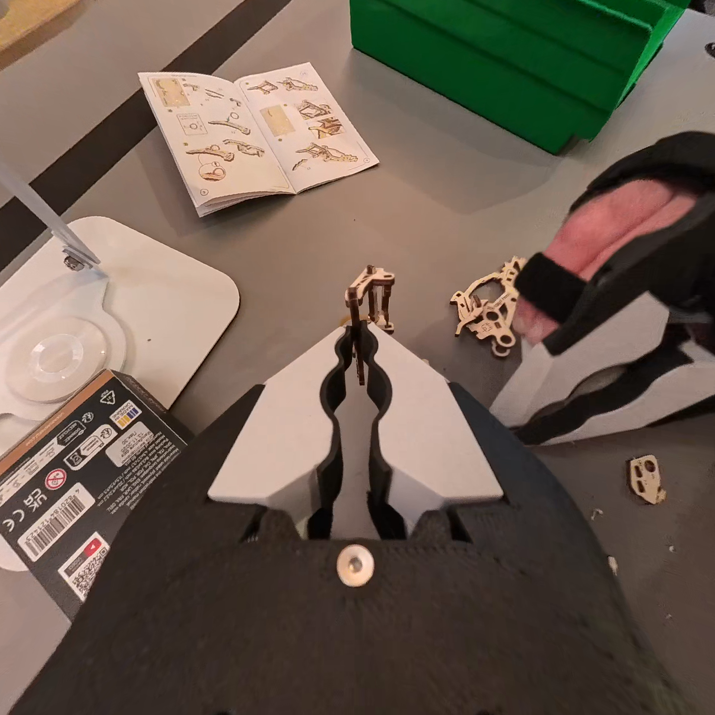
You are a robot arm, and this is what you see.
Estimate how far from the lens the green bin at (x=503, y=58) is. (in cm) roughly 26.6 cm
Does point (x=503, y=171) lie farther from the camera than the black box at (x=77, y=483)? yes
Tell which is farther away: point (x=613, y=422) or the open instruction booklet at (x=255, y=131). the open instruction booklet at (x=255, y=131)
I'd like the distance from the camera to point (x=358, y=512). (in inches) roughly 7.8 in
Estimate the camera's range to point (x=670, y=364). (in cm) roughly 13.3 cm
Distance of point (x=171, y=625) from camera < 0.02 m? no
